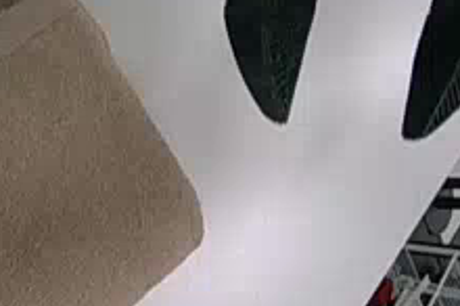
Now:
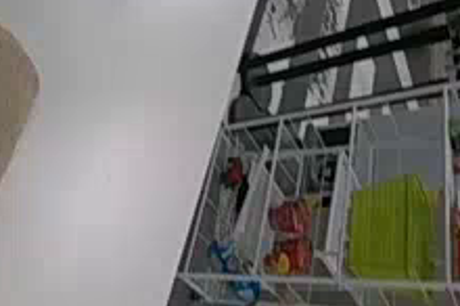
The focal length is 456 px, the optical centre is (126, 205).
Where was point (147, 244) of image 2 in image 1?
out of view
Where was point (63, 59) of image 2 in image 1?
[251, 179]
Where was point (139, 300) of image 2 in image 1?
out of view
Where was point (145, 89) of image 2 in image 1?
[320, 219]
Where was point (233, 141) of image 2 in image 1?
hidden
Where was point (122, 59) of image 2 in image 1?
[306, 187]
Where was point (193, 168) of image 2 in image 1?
out of view
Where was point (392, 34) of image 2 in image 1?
out of view
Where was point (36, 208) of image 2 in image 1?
out of view
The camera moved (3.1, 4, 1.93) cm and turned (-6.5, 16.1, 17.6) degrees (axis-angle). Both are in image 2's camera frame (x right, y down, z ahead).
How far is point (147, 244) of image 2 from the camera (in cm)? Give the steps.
In image 1: out of view, so can't triangulate
Depth by eye ≈ 44.2 cm
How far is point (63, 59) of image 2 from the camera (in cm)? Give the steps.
In image 1: (251, 179)
Lens distortion: small
With the camera's turn undone = (251, 179) rotated by (6.5, -16.1, -17.6) degrees = (101, 112)
Disparity in y = 112 - 59 = 53 px
Pixels from centre = 112 - 205 = -93 px
Depth = (focal length * move down - pixels from centre * move ahead) / disparity = (456 * 4 - (-93) * 1.93) / 53 = (1824 - (-179.49)) / 53 = 2003.49 / 53 = 37.8 cm
